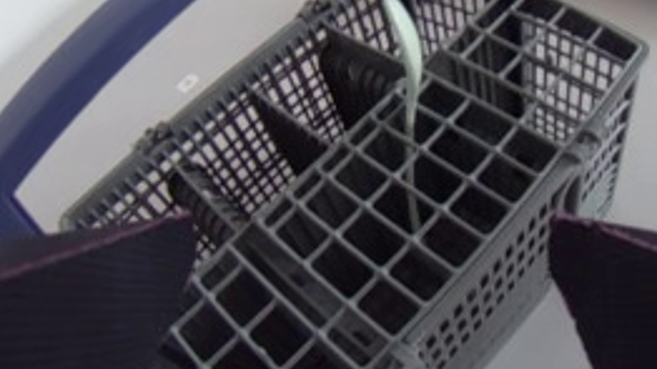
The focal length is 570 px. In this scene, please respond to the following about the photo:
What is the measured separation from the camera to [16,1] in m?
0.56

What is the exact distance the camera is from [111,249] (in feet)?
0.27

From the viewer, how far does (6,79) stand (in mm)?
554

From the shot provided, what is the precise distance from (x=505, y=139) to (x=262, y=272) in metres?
0.10

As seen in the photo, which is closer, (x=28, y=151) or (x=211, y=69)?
(x=28, y=151)

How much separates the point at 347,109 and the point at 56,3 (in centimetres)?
49.1

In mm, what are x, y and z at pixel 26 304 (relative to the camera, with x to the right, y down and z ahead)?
(-35, 15, 59)

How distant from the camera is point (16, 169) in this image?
145 mm

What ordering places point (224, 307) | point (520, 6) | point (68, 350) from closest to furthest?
point (68, 350), point (224, 307), point (520, 6)

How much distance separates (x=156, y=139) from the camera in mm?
248

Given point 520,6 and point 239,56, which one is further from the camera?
point 239,56

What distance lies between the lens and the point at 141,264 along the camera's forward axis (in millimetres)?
92

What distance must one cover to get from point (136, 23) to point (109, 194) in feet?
0.43

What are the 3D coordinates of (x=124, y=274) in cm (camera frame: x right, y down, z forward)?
(-3.2, 1.5, 8.5)

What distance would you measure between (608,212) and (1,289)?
30.0 cm

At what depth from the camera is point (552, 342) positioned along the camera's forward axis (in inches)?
10.26

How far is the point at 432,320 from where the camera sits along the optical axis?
17.6 centimetres

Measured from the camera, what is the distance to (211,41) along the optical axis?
1.569ft

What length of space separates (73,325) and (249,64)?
20.7 cm

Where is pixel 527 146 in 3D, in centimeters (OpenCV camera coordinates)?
(7.0, -1.2, 19.3)

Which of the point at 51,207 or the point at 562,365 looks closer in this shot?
the point at 562,365

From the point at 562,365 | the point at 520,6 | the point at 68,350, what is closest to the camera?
the point at 68,350

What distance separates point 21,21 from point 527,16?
0.58 meters
